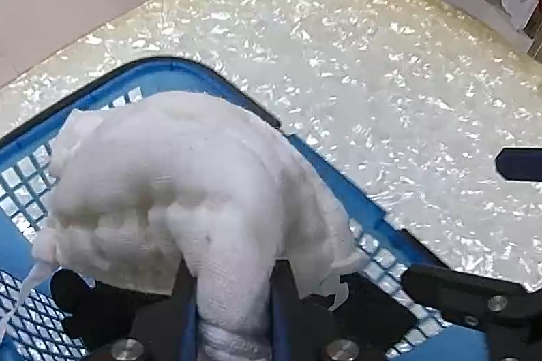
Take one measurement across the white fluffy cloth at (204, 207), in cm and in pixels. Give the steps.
True size ~ 6.9 cm
Edge pixels: (157, 292), (256, 117)
Size in pixels = sqrt((256 - 157)**2 + (292 - 117)**2) = 201 px
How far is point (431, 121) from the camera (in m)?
0.407
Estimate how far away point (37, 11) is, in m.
1.243
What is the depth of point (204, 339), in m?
0.101
